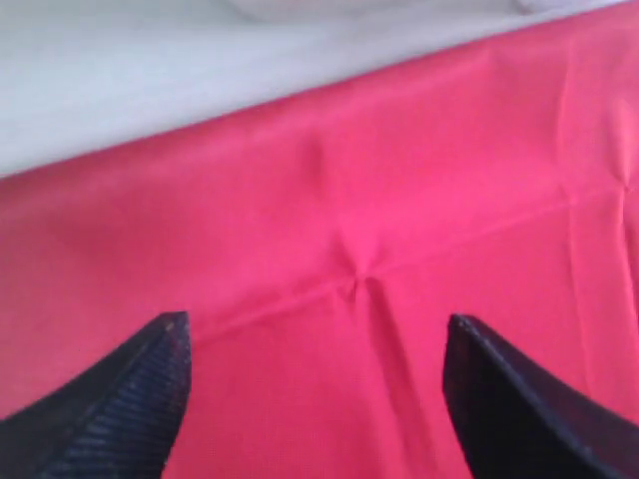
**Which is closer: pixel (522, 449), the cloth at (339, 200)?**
pixel (522, 449)

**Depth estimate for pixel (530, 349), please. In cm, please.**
~35.2 cm

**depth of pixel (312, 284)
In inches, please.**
~11.8 in

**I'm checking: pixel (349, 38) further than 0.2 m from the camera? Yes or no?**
yes

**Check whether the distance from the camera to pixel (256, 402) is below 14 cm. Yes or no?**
no

